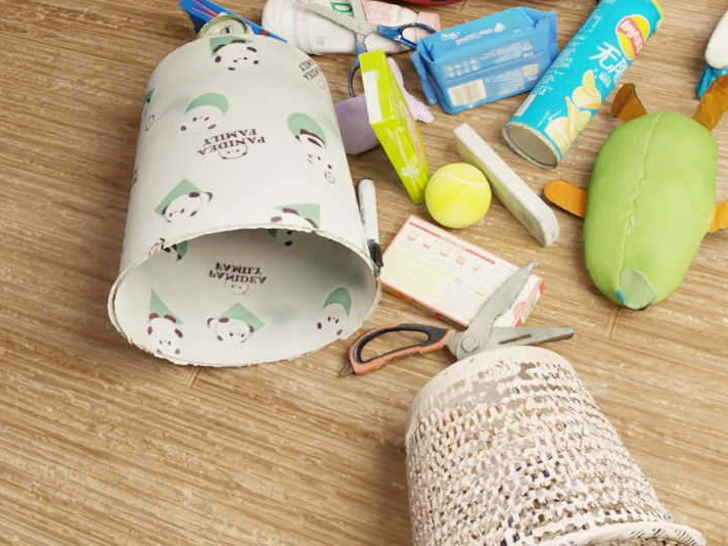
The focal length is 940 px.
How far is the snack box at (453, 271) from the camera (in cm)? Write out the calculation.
Opposite edges: (387, 247), (528, 316)
True size across the line of sight ≈ 15.2 cm
Size in pixels = √((528 − 387)² + (316 − 247)²) = 157 px
Distance = focal length × true size ÷ size in pixels = 940 × 15.2 ÷ 157 = 91.0 cm
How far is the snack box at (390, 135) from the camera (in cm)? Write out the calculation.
Opposite edges: (362, 53), (424, 200)
True size across the line of sight ≈ 15.8 cm
Size in pixels = √((424 − 362)² + (200 − 53)²) = 160 px
Distance = focal length × true size ÷ size in pixels = 940 × 15.8 ÷ 160 = 92.8 cm
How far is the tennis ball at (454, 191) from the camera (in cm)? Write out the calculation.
Opposite edges: (425, 195), (492, 195)
True size across the line of sight ≈ 6.7 cm
Size in pixels = 492 − 425 = 67 px
Distance = focal length × true size ÷ size in pixels = 940 × 6.7 ÷ 67 = 94.0 cm
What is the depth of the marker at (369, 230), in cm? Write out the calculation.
Opposite edges: (366, 178), (375, 267)
True size across the line of sight ≈ 9.1 cm
Size in pixels = √((375 − 366)² + (267 − 178)²) = 89 px
Distance = focal length × true size ÷ size in pixels = 940 × 9.1 ÷ 89 = 96.1 cm
